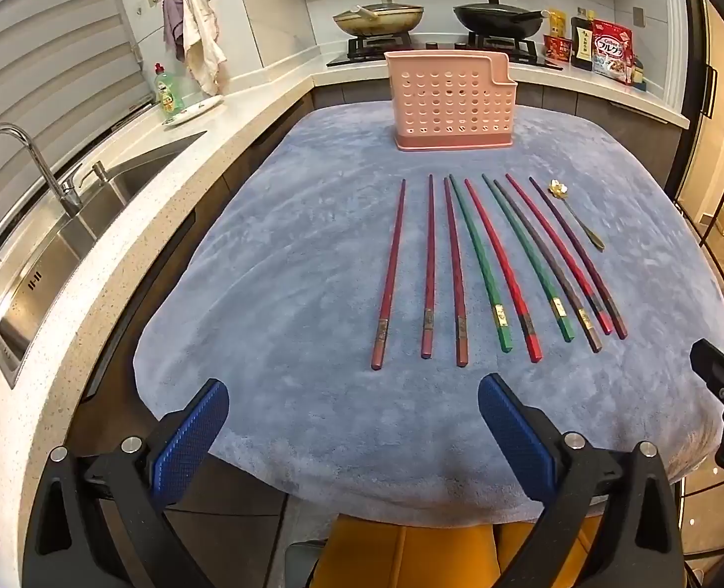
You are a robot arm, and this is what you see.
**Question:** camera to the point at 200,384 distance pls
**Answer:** 22.7 cm

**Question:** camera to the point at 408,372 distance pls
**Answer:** 21.3 cm

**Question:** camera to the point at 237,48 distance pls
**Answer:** 64.4 cm

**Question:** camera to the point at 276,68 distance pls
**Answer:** 75.9 cm

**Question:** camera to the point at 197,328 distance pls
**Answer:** 25.9 cm

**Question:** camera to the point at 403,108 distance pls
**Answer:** 36.6 cm

